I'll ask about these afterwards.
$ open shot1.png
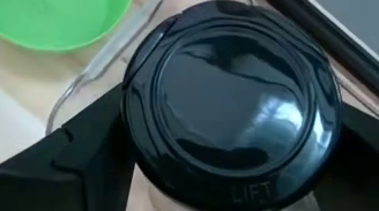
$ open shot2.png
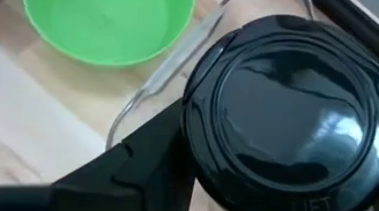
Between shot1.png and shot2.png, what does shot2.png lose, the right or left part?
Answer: right
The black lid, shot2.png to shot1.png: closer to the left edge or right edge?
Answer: left edge
